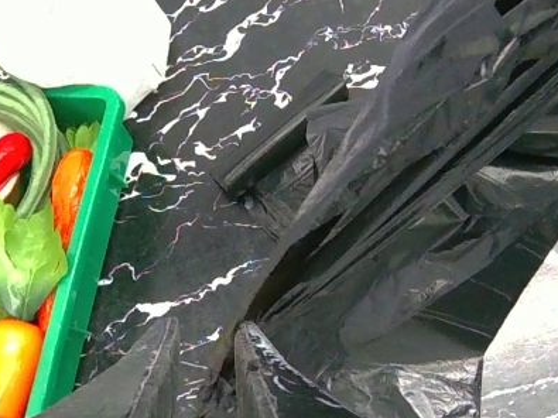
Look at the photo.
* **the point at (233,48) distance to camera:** 19.3 inches
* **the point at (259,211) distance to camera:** 17.1 inches
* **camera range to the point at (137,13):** 17.4 inches
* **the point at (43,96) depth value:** 16.7 inches
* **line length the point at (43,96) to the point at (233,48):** 6.6 inches
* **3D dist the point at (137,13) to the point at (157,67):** 1.9 inches
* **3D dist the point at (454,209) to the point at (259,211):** 8.8 inches
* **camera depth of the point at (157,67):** 18.6 inches
